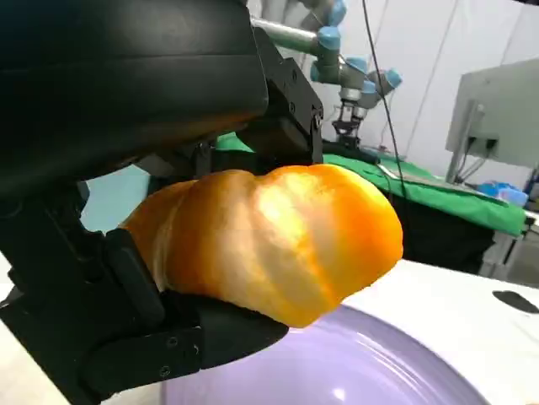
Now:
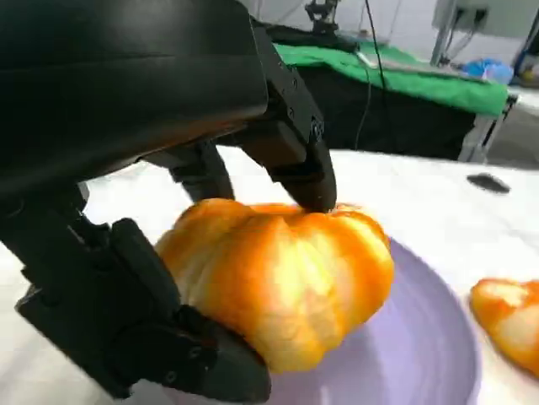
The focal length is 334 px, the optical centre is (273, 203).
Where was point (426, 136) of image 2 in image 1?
[445, 247]
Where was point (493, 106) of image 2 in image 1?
[511, 225]
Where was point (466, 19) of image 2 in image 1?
[478, 146]
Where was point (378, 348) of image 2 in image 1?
out of view
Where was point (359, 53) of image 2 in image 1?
[379, 165]
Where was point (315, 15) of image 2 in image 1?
[340, 130]
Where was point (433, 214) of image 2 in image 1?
[461, 326]
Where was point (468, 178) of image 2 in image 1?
[494, 293]
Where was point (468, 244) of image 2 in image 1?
[503, 363]
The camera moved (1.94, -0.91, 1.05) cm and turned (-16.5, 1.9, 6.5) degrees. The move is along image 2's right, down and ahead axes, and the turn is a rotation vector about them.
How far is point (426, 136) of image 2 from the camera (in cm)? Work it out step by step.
In image 1: (445, 247)
Lens distortion: small
With the camera's turn undone = (445, 247) rotated by (16.5, -1.9, -6.5) degrees = (432, 131)
Shift in x = 432 − 426 = 6 px, too small to triangulate
Depth by eye ≈ 80.1 cm
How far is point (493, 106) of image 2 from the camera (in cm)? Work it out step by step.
In image 1: (511, 225)
Lens distortion: small
With the camera's turn undone = (511, 225) rotated by (16.5, -1.9, -6.5) degrees = (498, 101)
Shift in x = 498 − 493 = 5 px, too small to triangulate
Depth by eye ≈ 74.8 cm
